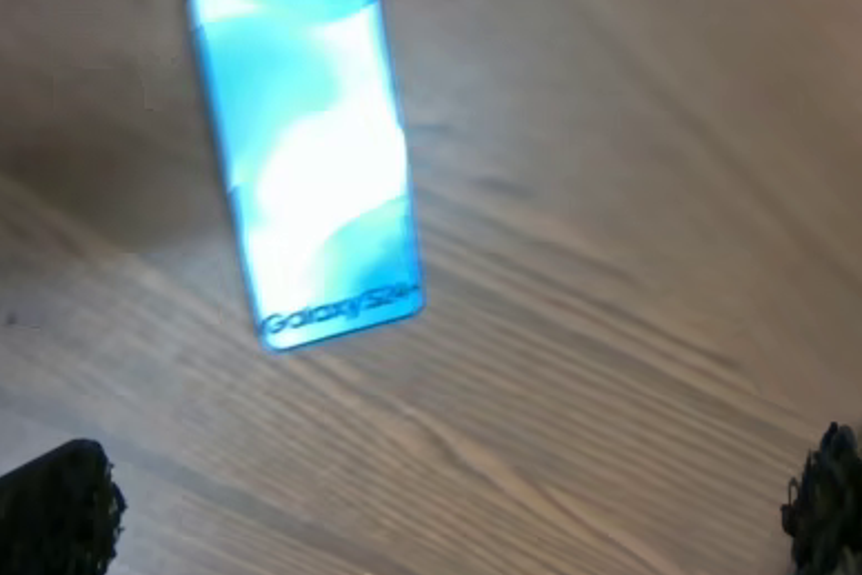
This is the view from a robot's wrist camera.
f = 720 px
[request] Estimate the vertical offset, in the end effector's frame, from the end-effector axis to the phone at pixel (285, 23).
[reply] Up by 1.9 centimetres.
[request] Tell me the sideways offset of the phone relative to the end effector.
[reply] Left by 7.3 centimetres.
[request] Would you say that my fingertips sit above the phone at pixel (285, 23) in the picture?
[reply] No.
